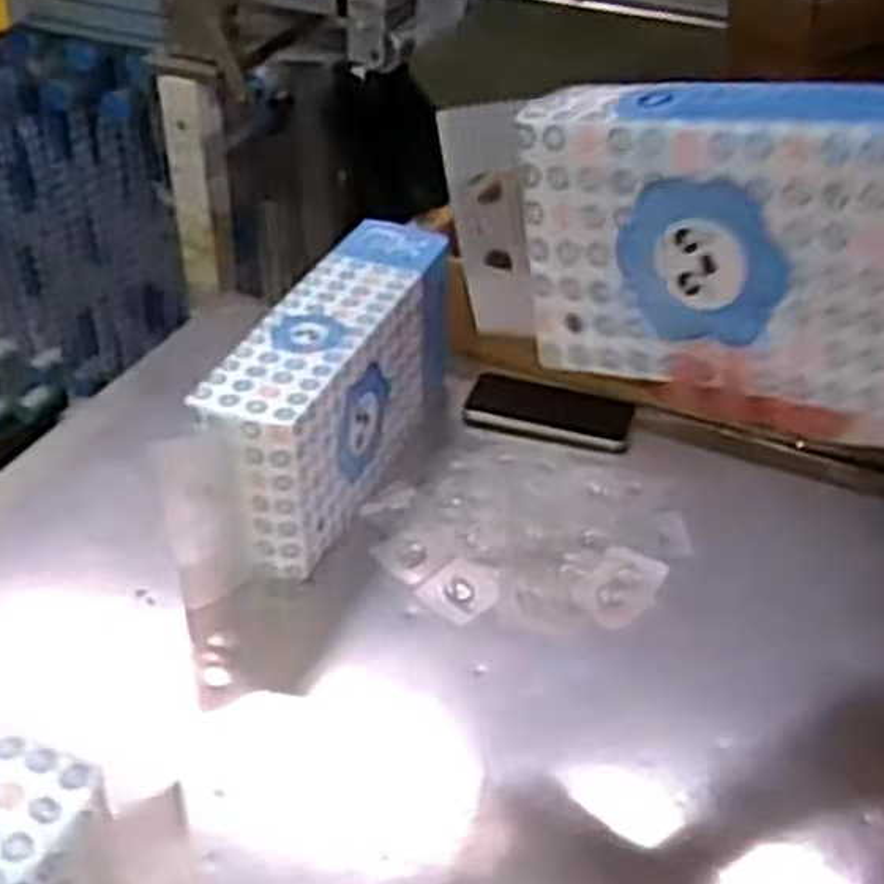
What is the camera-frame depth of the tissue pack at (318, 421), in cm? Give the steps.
Opposite edges: (448, 244), (239, 510)
Actual size across the line of sight ≈ 29.4 cm
Apparent size = √((448 - 239)² + (510 - 244)²) = 338 px
Focal length ≈ 1200 px
Depth = focal length × actual size / apparent size = 1200 × 29.4 / 338 = 104.4 cm
